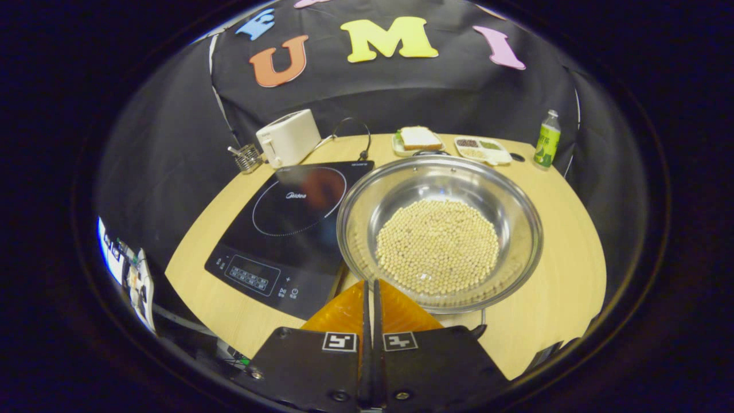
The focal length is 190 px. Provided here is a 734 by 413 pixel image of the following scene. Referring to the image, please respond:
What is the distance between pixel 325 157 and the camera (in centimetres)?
54.5

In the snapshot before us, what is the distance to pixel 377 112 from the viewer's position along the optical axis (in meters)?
0.650

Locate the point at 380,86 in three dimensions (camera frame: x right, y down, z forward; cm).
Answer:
(4.6, -55.0, 56.1)

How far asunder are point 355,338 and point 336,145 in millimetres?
639

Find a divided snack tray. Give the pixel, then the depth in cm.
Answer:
(481,148), 43.1 cm

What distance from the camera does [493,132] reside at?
0.591 m

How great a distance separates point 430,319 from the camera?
85 mm

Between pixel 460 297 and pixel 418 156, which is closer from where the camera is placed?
pixel 460 297

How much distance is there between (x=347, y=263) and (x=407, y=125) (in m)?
0.685

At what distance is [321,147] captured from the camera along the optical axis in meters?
0.614

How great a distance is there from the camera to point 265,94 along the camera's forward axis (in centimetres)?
56.4

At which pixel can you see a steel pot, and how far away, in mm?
[367, 218], 282 mm

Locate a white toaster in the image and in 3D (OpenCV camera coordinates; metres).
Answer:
(287, 137), at (-0.230, -0.236, 0.446)

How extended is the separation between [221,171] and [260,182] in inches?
19.25

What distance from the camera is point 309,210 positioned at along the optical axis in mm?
294

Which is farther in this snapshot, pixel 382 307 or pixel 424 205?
pixel 424 205

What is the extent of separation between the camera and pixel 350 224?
0.254 metres

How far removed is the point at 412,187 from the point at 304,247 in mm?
206

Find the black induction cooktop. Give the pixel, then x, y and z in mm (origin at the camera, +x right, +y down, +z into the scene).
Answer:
[292,218], at (-126, 13, 286)

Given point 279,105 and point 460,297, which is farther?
point 279,105

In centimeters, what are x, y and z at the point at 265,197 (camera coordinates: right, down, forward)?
(-21.6, -3.2, 34.2)

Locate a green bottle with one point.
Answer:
[547, 137]

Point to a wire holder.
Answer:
[246,158]
